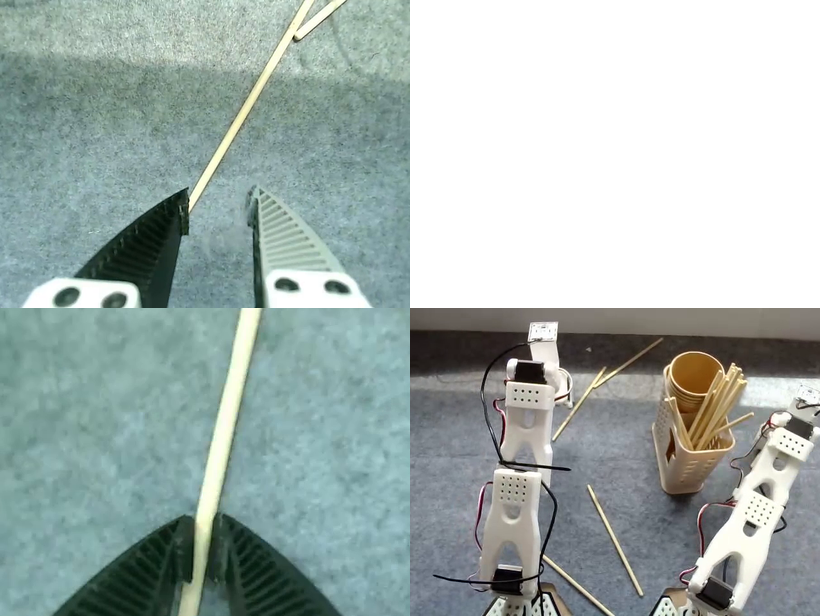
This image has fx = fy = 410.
[request] Let me know the depth of the chopstick at (236,374). Answer in m.
[reply] ~0.132 m
[request] How far back from the lens is point (375,373)? Answer in m.
[reply] ~0.121 m
[request] how far is it point (161,396) to the chopstick at (236,374)
Answer in m.
[reply] ~0.026 m
[request] dist point (286,526) to point (217,342)? Answer in m.
[reply] ~0.064 m
[request] Tell me how far into the scene point (7,527) sits, measured from the camera. Answer in m.
[reply] ~0.148 m
